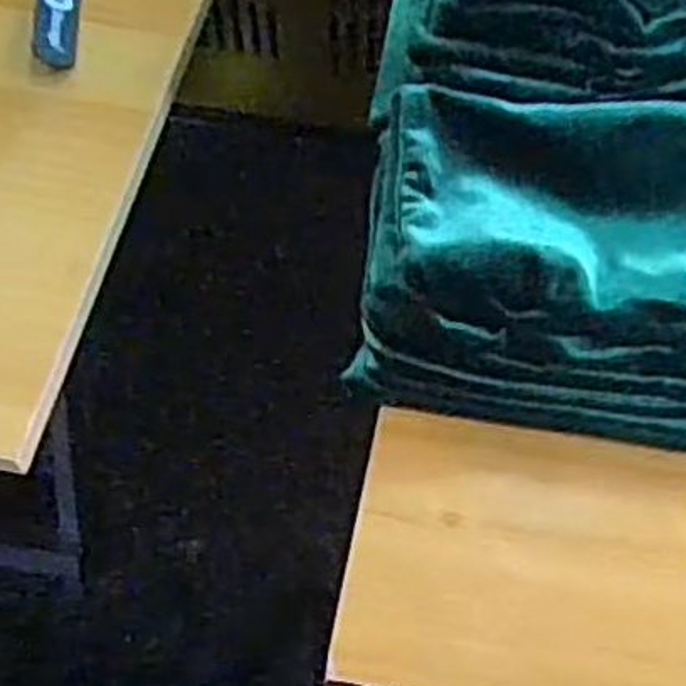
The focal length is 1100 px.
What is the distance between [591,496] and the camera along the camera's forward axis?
444 mm

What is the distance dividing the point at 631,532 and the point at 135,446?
0.55m

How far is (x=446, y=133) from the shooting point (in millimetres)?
454

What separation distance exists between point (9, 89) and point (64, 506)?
44.9cm

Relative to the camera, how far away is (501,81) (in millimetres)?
470

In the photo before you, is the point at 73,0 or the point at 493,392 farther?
the point at 73,0

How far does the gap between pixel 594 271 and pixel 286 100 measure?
72.3 cm

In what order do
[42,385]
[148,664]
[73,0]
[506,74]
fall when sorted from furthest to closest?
[148,664]
[73,0]
[506,74]
[42,385]

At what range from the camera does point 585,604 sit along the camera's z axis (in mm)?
415

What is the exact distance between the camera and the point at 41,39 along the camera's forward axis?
51.7 cm

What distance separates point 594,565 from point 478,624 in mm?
55

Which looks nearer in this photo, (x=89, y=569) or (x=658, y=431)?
(x=658, y=431)

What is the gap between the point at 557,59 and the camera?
0.46 metres

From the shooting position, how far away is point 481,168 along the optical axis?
452 mm

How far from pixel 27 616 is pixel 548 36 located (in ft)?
2.11

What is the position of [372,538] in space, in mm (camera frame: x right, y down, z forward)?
(12, 78, 429)

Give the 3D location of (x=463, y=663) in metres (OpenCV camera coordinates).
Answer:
(0.045, 0.119, 0.395)

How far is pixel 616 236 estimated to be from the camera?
441mm

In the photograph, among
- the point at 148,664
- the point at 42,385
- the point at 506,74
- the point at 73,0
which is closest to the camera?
the point at 42,385

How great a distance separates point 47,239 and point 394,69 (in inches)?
6.43

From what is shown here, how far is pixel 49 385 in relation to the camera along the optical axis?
428 millimetres

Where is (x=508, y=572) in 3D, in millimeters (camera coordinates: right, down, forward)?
(65, 90, 423)
